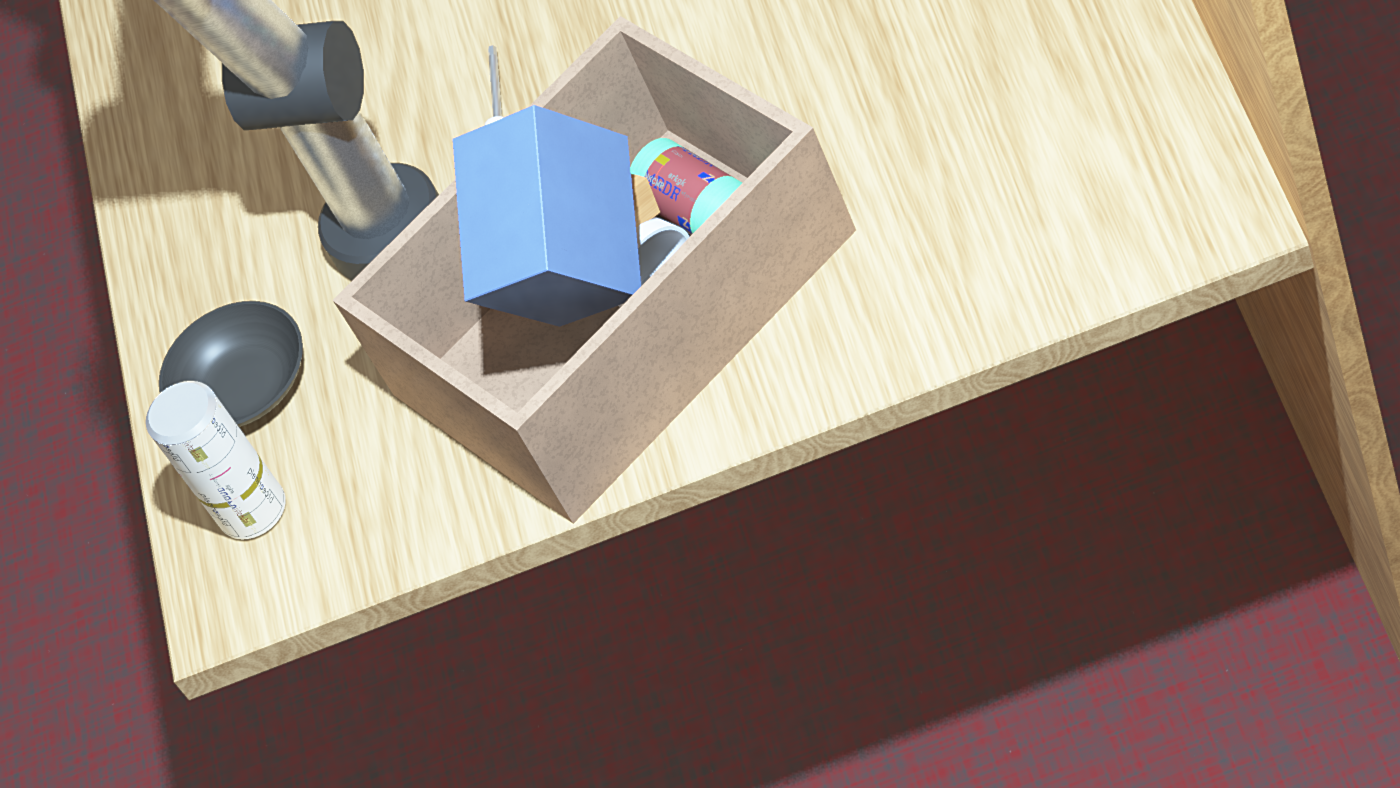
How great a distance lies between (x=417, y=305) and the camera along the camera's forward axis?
2409mm

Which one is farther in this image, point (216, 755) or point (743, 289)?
point (216, 755)

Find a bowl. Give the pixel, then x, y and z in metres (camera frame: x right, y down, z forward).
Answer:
[238,357], at (-0.347, -0.027, 2.512)

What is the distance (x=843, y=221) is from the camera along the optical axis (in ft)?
7.86

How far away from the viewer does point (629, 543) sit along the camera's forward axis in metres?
3.16

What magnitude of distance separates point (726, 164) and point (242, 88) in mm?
365

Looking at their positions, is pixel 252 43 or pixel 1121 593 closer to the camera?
pixel 252 43

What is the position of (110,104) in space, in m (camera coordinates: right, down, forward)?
(-0.479, -0.235, 2.714)

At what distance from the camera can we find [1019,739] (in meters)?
2.92

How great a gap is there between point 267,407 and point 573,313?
25.9 centimetres

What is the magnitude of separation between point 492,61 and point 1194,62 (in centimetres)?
55.0

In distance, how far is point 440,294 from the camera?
2.42 meters

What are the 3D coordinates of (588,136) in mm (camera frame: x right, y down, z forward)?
(-77, -179, 2317)

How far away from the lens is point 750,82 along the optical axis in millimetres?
2523

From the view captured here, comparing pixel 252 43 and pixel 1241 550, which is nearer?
pixel 252 43

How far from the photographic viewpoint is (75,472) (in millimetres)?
3416

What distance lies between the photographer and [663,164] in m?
2.43

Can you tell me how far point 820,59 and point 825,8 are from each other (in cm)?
5.0
